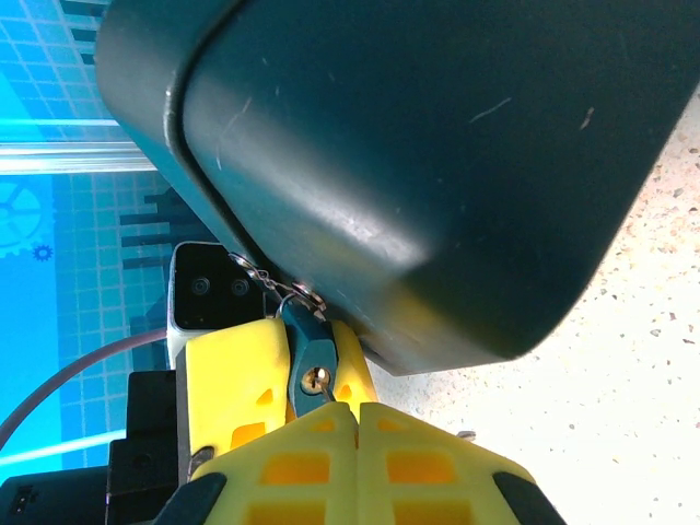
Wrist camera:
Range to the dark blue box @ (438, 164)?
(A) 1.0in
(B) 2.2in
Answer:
(B)
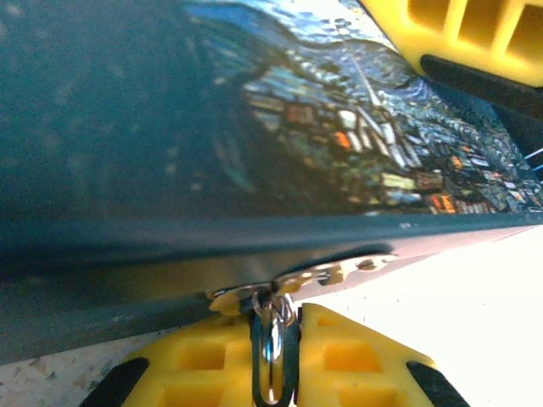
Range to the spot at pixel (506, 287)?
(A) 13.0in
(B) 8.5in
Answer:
(B)
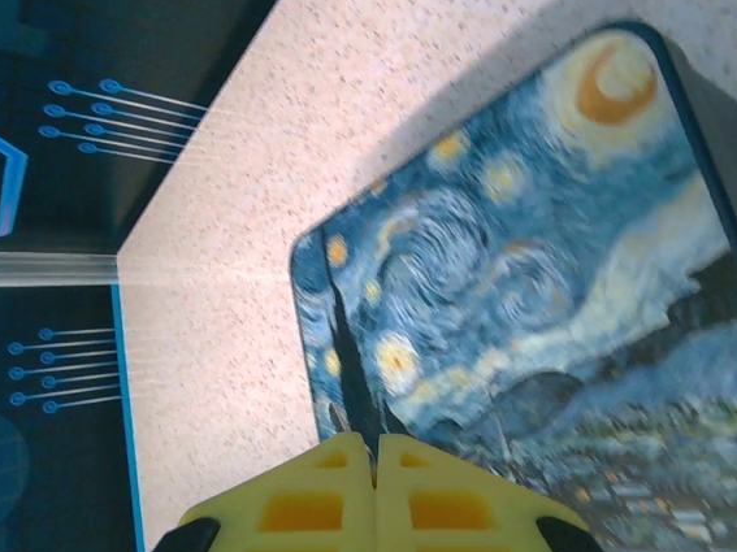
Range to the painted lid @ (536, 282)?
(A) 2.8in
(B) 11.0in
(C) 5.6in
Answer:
(C)
